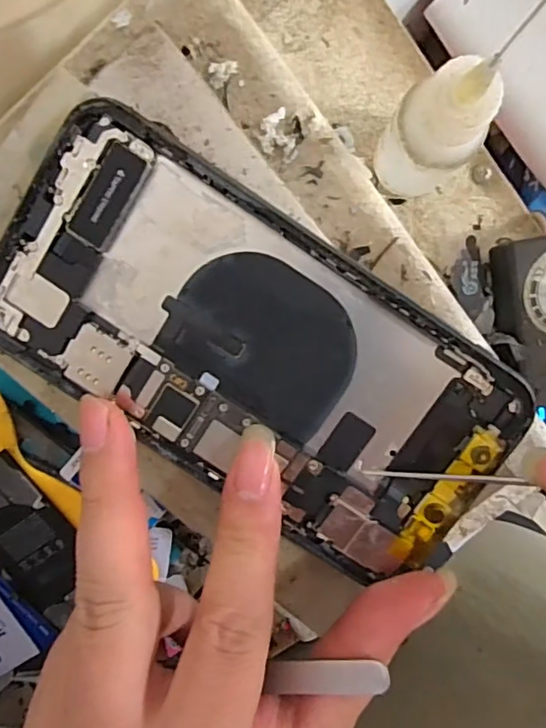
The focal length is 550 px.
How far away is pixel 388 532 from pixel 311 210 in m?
0.119

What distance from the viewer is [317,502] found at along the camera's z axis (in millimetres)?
161

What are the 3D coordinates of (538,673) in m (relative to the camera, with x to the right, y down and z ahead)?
(0.126, 0.147, 0.253)

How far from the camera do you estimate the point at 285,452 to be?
158 millimetres

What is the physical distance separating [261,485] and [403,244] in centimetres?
11.2

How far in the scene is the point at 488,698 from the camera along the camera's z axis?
0.257 meters

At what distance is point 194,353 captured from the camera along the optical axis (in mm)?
160

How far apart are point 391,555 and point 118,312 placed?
107mm

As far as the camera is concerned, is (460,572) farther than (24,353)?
Yes

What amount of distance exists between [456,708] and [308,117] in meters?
0.275

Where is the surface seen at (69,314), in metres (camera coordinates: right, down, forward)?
(-0.058, -0.014, 0.157)

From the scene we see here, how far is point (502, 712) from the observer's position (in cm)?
25.0

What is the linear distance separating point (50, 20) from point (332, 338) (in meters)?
0.292

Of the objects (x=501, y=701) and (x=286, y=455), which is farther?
(x=501, y=701)

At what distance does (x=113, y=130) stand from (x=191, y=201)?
27mm

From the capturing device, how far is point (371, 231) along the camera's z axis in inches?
8.24

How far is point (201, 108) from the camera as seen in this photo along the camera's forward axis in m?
0.156

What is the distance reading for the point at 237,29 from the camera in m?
0.203

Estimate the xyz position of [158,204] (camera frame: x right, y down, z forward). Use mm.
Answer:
(-32, -44, 156)

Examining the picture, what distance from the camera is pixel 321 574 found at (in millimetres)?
171

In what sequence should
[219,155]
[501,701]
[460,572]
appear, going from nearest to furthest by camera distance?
[219,155], [501,701], [460,572]

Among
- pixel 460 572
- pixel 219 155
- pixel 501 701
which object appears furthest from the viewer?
pixel 460 572
